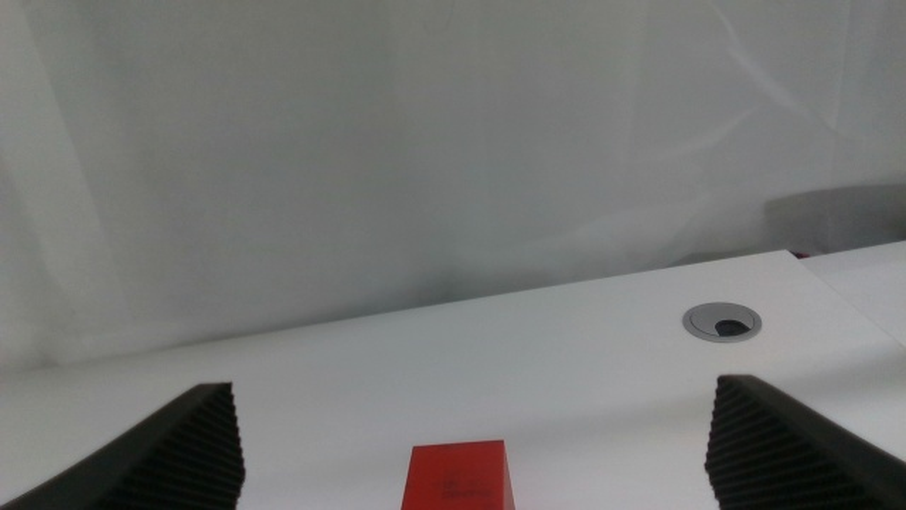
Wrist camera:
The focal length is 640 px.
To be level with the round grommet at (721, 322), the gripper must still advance 358 mm.
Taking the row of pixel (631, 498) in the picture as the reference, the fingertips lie above it.
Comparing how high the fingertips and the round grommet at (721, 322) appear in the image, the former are lower.
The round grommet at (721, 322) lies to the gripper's right.
